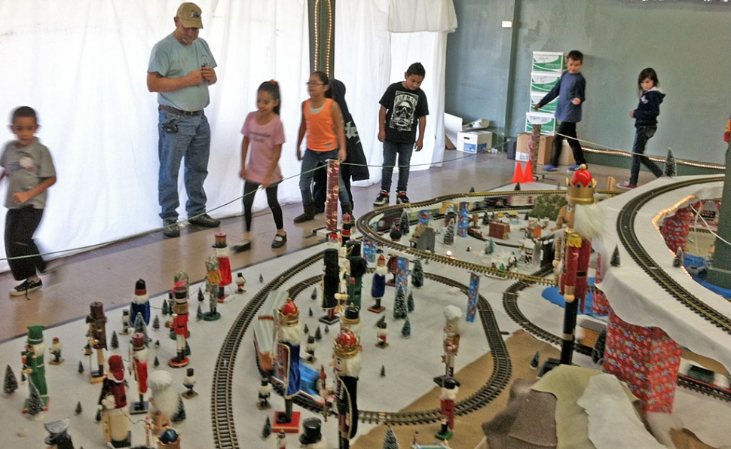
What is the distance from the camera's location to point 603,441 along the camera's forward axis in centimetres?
334

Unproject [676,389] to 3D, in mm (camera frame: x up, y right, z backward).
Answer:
(-1124, 2112, -4723)

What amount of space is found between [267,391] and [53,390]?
56.8 inches

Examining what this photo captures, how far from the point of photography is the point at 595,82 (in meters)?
13.1

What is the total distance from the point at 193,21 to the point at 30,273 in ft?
10.3

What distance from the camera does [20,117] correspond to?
6.03 metres

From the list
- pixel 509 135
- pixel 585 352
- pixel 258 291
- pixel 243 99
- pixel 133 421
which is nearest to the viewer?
pixel 133 421

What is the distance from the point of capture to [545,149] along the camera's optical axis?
13078 mm

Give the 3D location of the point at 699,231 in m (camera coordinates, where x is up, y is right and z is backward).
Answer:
(-0.09, 4.15, -8.64)

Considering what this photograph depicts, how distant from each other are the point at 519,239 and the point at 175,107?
13.7ft

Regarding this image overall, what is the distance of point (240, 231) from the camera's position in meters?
8.41

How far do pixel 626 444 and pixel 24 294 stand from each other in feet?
17.2

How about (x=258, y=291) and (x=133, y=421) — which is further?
(x=258, y=291)

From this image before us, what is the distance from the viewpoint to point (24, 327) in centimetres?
557

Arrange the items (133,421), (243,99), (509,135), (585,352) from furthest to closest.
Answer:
1. (509,135)
2. (243,99)
3. (585,352)
4. (133,421)

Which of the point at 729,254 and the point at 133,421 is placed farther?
the point at 729,254

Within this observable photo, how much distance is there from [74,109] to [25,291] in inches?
83.7

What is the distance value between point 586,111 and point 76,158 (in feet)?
31.1

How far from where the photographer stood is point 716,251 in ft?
21.7

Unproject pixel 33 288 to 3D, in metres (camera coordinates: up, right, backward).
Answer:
(-0.58, -3.02, -6.32)

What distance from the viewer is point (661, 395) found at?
4.23 meters

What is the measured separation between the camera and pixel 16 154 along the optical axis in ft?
20.0

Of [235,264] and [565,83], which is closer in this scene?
[235,264]
